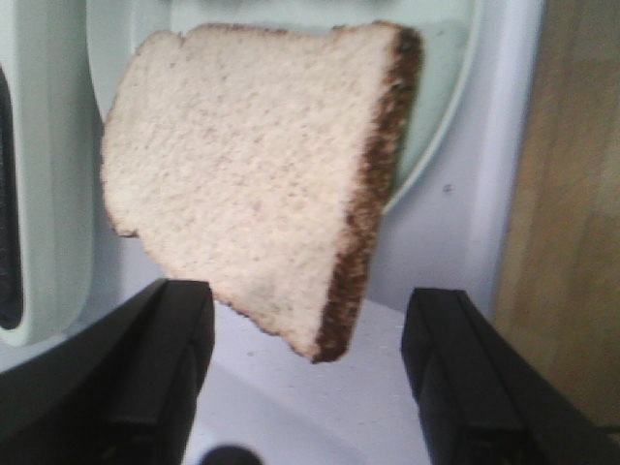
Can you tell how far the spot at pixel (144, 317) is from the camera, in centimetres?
9.5
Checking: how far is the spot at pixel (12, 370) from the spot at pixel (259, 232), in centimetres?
9.8
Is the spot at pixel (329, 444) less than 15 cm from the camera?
Nope.
